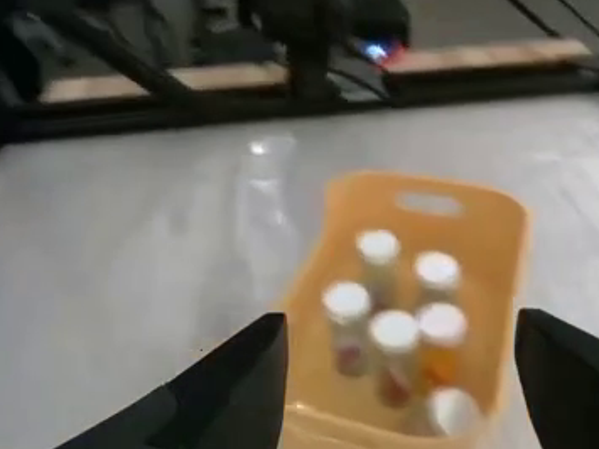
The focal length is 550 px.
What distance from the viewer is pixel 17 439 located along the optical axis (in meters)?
0.347

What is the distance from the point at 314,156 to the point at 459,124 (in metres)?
0.169

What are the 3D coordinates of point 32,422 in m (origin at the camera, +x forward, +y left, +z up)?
(0.356, 0.164, -0.124)

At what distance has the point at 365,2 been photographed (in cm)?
212.9

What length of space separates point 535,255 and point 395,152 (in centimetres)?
19.8

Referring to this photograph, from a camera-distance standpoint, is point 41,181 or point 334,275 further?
point 41,181

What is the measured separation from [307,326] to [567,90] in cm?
47.3

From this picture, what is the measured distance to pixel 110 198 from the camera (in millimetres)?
557

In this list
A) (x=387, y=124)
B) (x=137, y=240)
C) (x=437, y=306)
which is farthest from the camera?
(x=387, y=124)

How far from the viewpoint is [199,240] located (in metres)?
0.487

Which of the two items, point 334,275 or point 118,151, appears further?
point 118,151

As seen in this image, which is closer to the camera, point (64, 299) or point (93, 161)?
point (64, 299)

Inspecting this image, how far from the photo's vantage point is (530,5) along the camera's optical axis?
3.350 meters

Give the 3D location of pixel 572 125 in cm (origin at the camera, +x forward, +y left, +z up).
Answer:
(57.5, -29.9, 10.9)

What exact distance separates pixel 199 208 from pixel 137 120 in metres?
0.193

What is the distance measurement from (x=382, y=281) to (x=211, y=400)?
30.1 centimetres

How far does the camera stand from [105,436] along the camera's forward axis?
62 mm

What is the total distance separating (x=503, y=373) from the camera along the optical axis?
237 millimetres

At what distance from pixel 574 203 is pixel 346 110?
11.33 inches

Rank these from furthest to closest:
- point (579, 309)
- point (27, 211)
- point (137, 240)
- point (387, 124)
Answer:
1. point (387, 124)
2. point (27, 211)
3. point (137, 240)
4. point (579, 309)

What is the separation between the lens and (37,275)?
1.553 ft

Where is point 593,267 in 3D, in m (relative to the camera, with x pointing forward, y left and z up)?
(0.402, -0.228, -0.033)

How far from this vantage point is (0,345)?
16.35 inches
